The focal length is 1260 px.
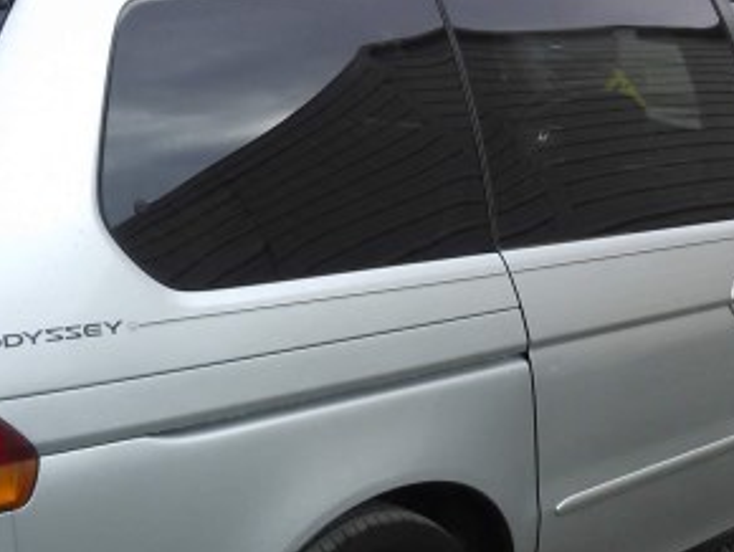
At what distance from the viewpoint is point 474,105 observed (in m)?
2.71

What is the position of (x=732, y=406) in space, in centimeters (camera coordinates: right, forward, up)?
(93, 324, -33)

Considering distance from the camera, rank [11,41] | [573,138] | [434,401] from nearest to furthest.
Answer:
[11,41]
[434,401]
[573,138]

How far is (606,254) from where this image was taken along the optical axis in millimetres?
2868

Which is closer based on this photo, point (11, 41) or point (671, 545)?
point (11, 41)

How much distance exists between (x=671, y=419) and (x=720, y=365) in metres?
0.21

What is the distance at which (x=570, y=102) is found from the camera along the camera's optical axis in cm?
293

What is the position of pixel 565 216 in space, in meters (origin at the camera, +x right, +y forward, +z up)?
(0.44, 2.83, 0.13)

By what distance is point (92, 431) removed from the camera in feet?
6.44

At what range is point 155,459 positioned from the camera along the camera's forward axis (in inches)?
80.2

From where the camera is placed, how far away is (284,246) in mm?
2291

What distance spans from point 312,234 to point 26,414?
67 cm

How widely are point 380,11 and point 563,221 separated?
62 centimetres

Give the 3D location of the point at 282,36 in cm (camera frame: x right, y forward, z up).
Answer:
(-16, 245, 46)

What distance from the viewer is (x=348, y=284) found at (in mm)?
2346

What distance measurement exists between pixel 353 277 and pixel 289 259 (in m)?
0.14

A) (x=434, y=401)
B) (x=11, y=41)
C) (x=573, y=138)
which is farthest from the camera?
(x=573, y=138)

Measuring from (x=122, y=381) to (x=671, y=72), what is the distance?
1.82 m

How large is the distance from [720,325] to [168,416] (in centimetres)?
161

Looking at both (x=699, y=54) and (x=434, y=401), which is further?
(x=699, y=54)

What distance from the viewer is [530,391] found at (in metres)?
2.66

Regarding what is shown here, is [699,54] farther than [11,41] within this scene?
Yes

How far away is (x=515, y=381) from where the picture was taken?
8.61 feet
